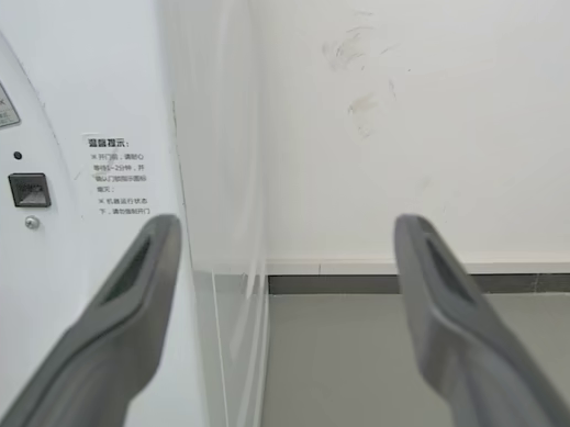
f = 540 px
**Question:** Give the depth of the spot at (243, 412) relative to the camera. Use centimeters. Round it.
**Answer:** About 56 cm from the camera.

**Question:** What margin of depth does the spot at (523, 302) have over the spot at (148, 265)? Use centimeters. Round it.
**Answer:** About 92 cm further away.

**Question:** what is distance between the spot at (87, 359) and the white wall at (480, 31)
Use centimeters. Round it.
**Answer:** They're about 89 cm apart.

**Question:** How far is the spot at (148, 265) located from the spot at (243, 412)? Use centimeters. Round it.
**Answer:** 50 cm or so.

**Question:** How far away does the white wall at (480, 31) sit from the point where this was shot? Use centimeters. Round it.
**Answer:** Somewhere near 84 cm.

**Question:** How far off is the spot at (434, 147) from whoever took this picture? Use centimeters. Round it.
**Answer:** Maybe 93 cm.

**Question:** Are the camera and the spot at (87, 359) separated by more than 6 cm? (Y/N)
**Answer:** Y

